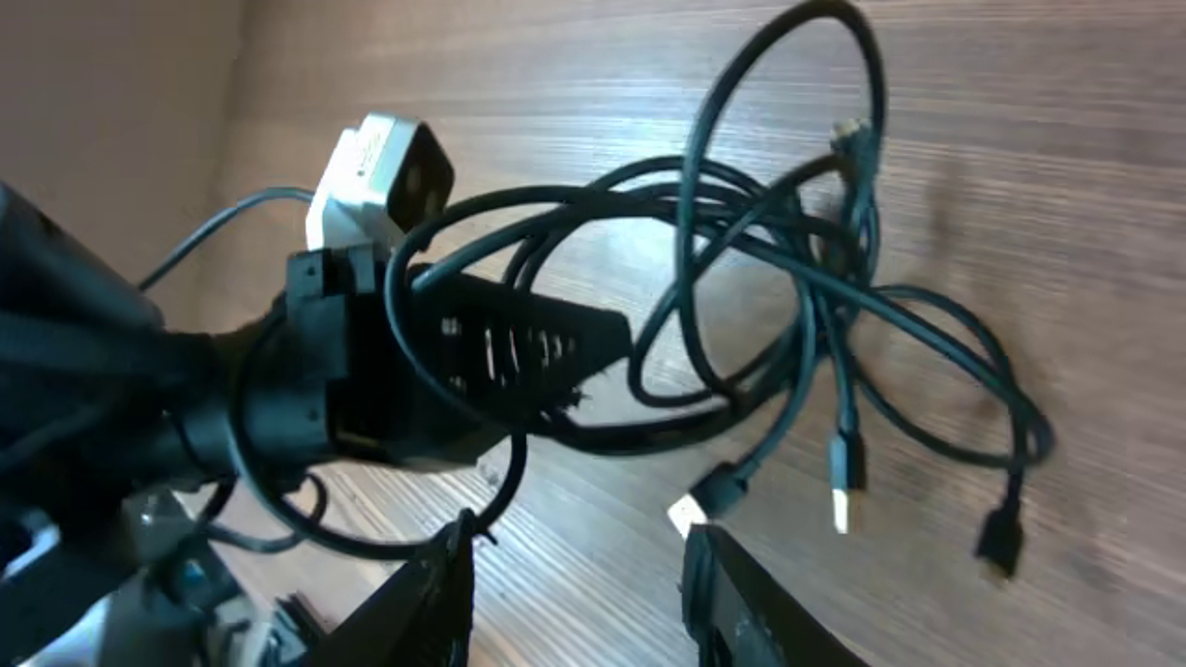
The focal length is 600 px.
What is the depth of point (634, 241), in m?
0.371
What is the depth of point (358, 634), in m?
0.060
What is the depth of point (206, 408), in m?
0.198
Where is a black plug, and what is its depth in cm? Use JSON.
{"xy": [1003, 536], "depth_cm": 24.8}
